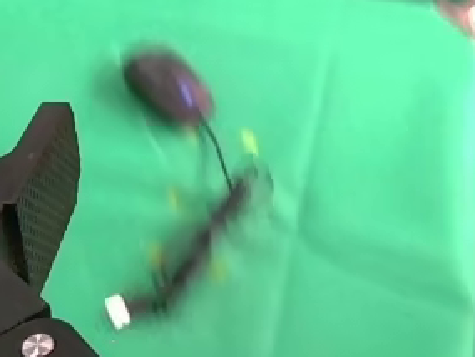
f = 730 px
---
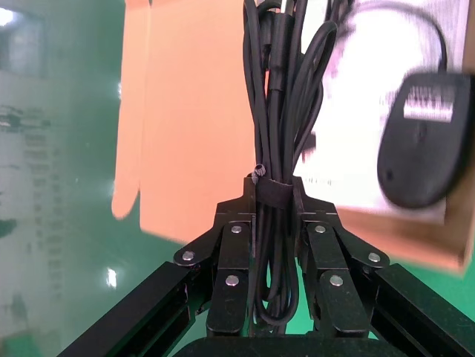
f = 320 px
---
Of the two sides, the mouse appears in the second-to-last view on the left.
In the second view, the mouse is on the right.
